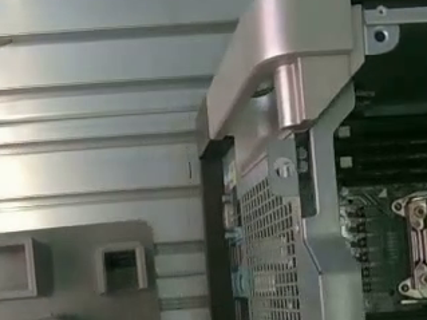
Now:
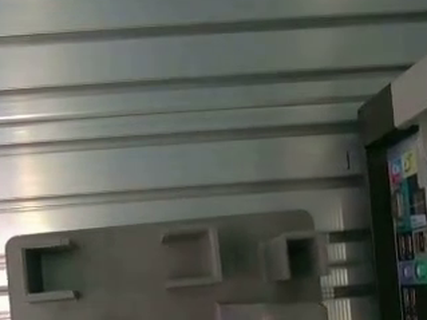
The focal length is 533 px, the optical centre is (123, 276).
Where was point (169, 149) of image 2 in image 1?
[7, 160]
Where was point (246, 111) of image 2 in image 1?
[86, 121]
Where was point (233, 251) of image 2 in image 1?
[67, 262]
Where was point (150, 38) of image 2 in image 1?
out of view
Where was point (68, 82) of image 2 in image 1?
out of view
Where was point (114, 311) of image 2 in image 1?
out of view
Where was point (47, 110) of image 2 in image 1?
out of view
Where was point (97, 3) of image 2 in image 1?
out of view
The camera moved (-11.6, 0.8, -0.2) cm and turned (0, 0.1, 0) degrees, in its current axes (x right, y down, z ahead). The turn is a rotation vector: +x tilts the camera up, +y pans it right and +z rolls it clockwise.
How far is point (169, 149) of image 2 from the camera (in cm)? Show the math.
Same point in image 1: (7, 160)
Lens distortion: small
Corrected for the turn = (7, 160) rotated by (0, -0.1, 0) degrees = (6, 160)
Shift in x = 6 − 169 = -163 px
Pixels from centre = 6 − 123 = -117 px
Depth = (focal length × move right − pixels from centre × move ahead) / shift = (533 × (-11.6) − (-117) × (-0.2)) / (-163) = (-6182.8 − 23.4) / (-163) = -6206.2 / (-163) = 38.1 cm
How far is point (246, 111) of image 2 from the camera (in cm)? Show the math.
Same point in image 1: (86, 121)
Lens distortion: small
Corrected for the turn = (86, 121) rotated by (0, -0.1, 0) degrees = (85, 121)
Shift in x = 85 − 246 = -161 px
Pixels from centre = 85 − 123 = -38 px
Depth = (focal length × move right − pixels from centre × move ahead) / shift = (533 × (-11.6) − (-38) × (-0.2)) / (-161) = (-6182.8 − 7.6) / (-161) = -6190.4 / (-161) = 38.4 cm
